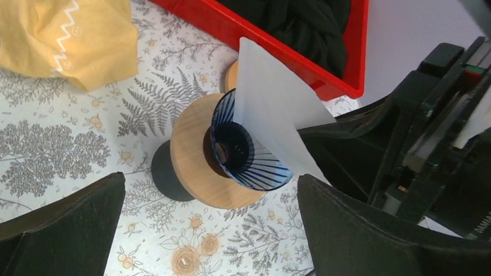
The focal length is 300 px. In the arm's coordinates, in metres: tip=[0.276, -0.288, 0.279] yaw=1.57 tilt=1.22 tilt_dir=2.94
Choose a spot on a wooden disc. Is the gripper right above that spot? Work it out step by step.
Wooden disc: at (211, 187)
Going straight down, the gripper lands at: (109, 210)
Error right in the image ≈ 0.067 m
Error up in the image ≈ 0.016 m
Image right, in the arm's axes = (cos(yaw), sin(yaw)) = (cos(1.57), sin(1.57)) = (0.001, 1.000)
Image up, in the arm's axes = (-sin(yaw), cos(yaw)) = (-1.000, 0.001)
Move = error right × image right + error up × image up = 0.067 × (0.001, 1.000) + 0.016 × (-1.000, 0.001) = (-0.016, 0.067) m
Goal = tip + move = (0.276, -0.288) + (-0.016, 0.067) = (0.260, -0.221) m
Length of the move = √((-0.016)² + 0.067²) = 0.069 m
Lined up (within 0.02 m)? 0.069 ≥ 0.02, so no
